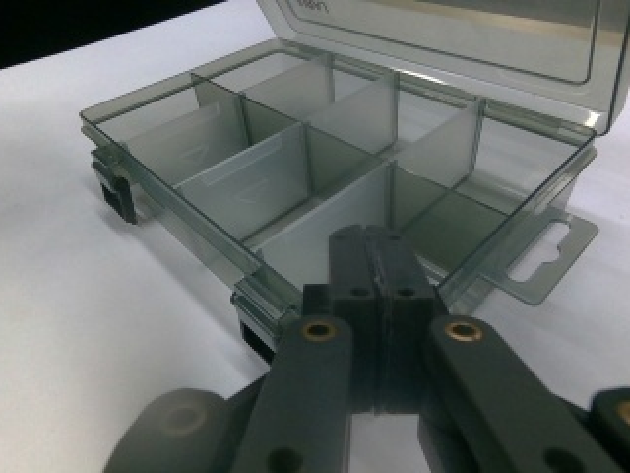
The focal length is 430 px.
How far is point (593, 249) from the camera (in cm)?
17.3
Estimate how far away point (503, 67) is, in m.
0.171
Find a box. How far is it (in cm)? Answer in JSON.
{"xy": [408, 119], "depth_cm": 22.5}
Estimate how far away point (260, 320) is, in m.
0.126
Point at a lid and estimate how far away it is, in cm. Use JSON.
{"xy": [540, 54], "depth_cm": 15.4}
